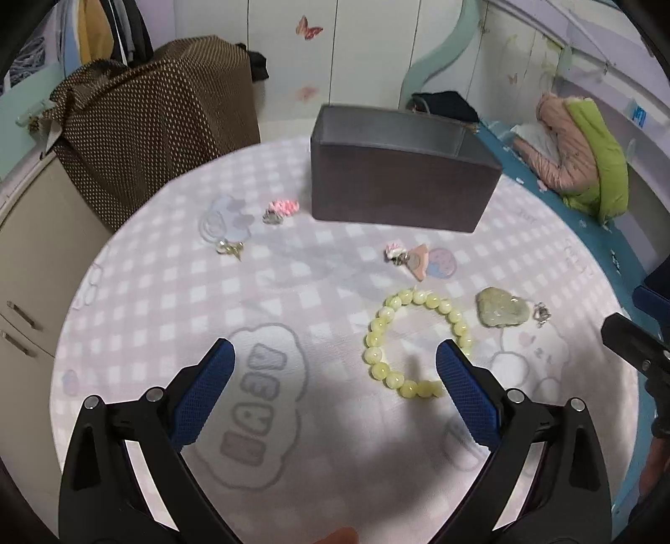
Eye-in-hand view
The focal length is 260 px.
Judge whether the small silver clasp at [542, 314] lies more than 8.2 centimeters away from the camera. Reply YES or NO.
YES
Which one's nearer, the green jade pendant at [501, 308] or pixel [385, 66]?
the green jade pendant at [501, 308]
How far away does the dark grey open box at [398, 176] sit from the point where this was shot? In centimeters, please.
16.5 centimeters
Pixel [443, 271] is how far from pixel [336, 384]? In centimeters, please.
11.0 centimeters
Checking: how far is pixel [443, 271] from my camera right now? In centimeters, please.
17.6 centimeters
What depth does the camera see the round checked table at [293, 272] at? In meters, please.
0.170 meters
